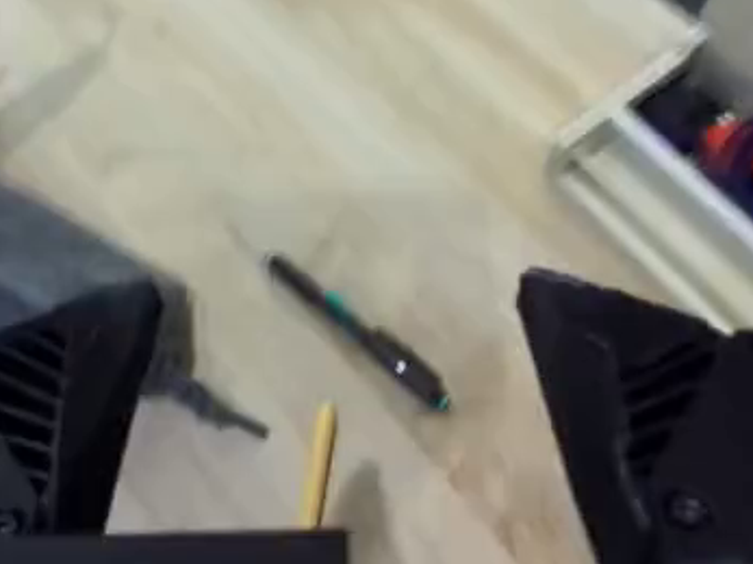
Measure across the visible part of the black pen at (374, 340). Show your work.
True span ≈ 13.2 cm
Edges: (273, 255), (451, 405)
Span in the image = sqrt((451 - 273)^2 + (405 - 255)^2) = 233 px
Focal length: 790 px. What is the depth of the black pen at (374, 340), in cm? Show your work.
Distance = focal length * true span / span in the image = 790 * 13.2 / 233 = 44.8 cm
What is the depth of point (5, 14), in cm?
57.4
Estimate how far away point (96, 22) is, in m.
0.562
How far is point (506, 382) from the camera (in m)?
0.432
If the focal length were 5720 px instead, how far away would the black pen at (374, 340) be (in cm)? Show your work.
Distance = focal length * true span / span in the image = 5720 * 13.2 / 233 = 324.1 cm
